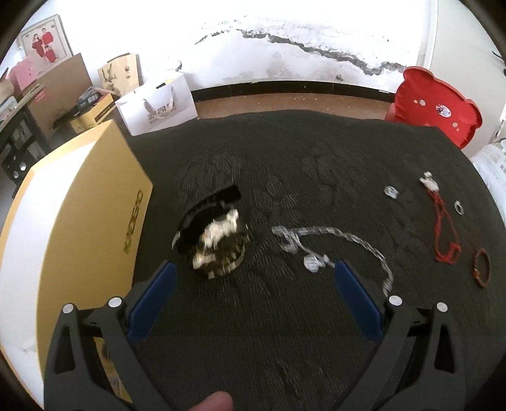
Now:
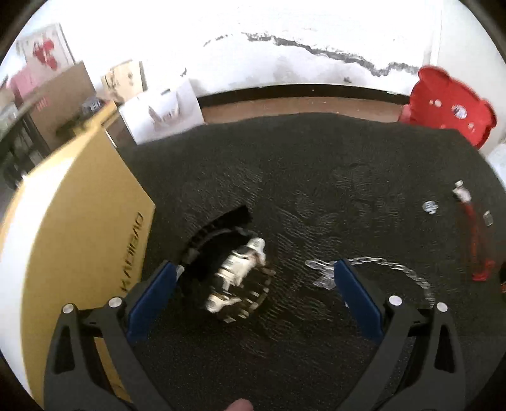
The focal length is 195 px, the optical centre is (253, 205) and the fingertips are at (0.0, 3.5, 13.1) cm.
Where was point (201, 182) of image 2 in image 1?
[192, 167]
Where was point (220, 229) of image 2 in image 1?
[208, 204]
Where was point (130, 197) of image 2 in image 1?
[133, 178]
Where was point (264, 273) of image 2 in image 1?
[240, 239]
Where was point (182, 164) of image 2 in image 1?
[176, 152]
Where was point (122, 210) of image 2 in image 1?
[128, 186]
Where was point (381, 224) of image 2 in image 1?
[341, 203]
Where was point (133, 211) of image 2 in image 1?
[136, 189]
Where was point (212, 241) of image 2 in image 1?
[201, 213]
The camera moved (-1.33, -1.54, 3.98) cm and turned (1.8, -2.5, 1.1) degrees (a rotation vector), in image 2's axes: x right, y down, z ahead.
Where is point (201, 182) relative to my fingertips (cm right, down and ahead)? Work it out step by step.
Same point in image 1: (192, 167)
Lens distortion: small
Corrected for the turn = (192, 167) rotated by (-1.8, 2.5, -1.1) degrees = (201, 175)
Disparity in y = 175 − 182 = -7 px, too small to triangulate
Estimated depth ≈ 20.7 cm
Right of the camera ≈ -5.6 cm
Down from the camera ≈ -2.6 cm
From the fingertips = (right, down, depth) − fingertips = (-5.6, -2.6, 20.7) − (0.0, 3.5, 13.1) = (-5.6, -6.1, 7.6) cm
Between the fingers? no
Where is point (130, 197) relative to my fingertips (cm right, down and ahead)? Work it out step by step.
Same point in image 1: (133, 178)
Lens distortion: too large to triangulate
Estimated depth ≈ 14.8 cm
Right of the camera ≈ -11.0 cm
Down from the camera ≈ -0.7 cm
From the fingertips = (right, down, depth) − fingertips = (-11.0, -0.7, 14.8) − (0.0, 3.5, 13.1) = (-11.0, -4.2, 1.7) cm
Between the fingers? no
